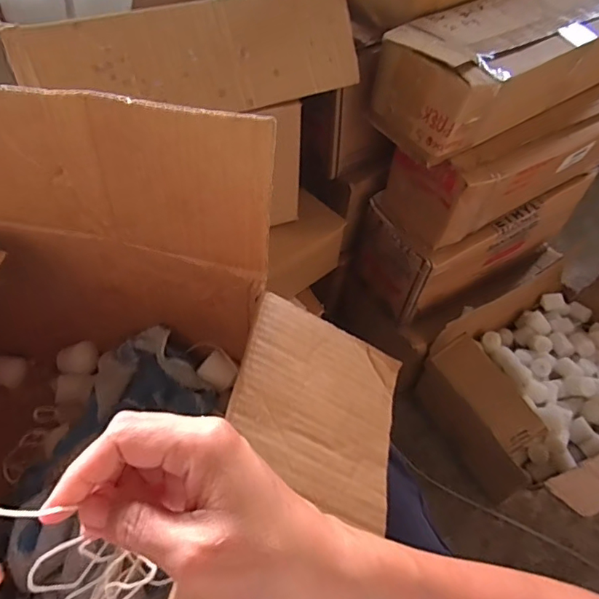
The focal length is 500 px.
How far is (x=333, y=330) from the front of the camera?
47.0 centimetres

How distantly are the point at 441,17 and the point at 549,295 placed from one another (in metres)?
0.71

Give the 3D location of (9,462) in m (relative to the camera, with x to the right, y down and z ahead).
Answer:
(-0.310, 0.170, 0.547)

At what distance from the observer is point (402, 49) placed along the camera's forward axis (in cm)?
68.1

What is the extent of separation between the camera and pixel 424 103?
696 mm

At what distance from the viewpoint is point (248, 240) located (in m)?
0.43

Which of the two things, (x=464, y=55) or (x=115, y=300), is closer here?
(x=115, y=300)

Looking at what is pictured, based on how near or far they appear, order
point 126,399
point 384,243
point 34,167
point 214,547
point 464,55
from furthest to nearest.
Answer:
point 384,243
point 464,55
point 126,399
point 34,167
point 214,547

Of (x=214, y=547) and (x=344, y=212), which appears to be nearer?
(x=214, y=547)

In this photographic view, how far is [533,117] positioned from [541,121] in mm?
22

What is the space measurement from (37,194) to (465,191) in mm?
600

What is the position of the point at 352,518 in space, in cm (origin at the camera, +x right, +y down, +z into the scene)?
(4.0, 16.4, 40.6)

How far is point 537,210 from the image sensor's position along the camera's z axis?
0.99 meters

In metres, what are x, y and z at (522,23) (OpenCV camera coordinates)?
(0.353, -0.437, 0.745)

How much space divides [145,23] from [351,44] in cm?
28.1

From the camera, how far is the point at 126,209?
432 mm

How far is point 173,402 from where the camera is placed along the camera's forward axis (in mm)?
544

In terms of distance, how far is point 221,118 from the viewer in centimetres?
34.8

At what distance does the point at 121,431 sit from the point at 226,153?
0.21m

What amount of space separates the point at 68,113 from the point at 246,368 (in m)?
0.24

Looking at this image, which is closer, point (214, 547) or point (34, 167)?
point (214, 547)

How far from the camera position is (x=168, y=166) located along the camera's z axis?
1.254 ft

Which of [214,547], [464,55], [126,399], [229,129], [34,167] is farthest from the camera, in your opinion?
[464,55]
